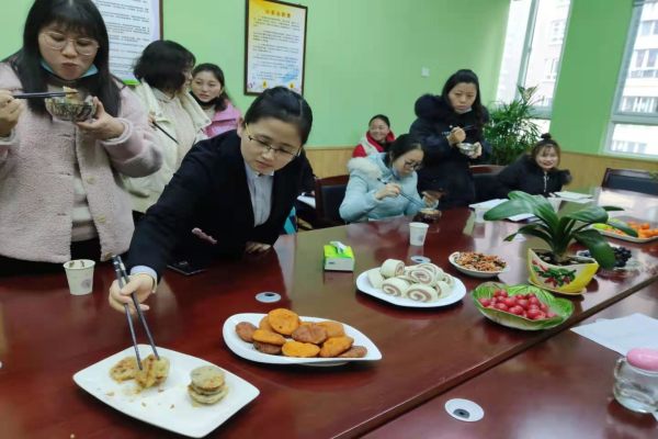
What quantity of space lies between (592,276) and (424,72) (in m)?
4.33

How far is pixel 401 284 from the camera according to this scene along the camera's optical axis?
1206 millimetres

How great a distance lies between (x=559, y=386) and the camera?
0.89m

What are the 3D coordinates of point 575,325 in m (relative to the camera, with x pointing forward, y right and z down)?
(1.18, 0.65, 0.28)

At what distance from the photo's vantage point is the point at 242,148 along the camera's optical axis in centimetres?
122

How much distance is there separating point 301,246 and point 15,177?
867 mm

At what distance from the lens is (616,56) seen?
5.18 metres

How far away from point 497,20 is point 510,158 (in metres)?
1.86

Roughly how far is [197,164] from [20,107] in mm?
434

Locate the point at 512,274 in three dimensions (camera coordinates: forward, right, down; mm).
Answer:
(1492, 615, 185)

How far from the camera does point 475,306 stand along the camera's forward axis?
3.99 feet

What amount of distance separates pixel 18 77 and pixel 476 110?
2314 mm

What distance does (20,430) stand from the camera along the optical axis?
65 cm

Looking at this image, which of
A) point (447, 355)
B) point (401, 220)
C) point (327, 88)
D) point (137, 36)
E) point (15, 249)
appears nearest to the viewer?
point (447, 355)

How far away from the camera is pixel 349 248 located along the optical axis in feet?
4.73

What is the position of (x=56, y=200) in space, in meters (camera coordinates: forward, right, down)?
(1.19, -0.73, -0.05)

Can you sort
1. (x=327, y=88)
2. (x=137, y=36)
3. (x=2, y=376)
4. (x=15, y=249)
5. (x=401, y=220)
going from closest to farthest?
(x=2, y=376) < (x=15, y=249) < (x=401, y=220) < (x=137, y=36) < (x=327, y=88)

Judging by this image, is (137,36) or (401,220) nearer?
(401,220)

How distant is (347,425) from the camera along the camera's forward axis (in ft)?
2.35

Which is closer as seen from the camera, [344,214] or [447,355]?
[447,355]

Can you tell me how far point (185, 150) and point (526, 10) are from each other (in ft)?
18.5

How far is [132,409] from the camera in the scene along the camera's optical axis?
2.24ft

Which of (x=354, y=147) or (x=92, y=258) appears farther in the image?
(x=354, y=147)
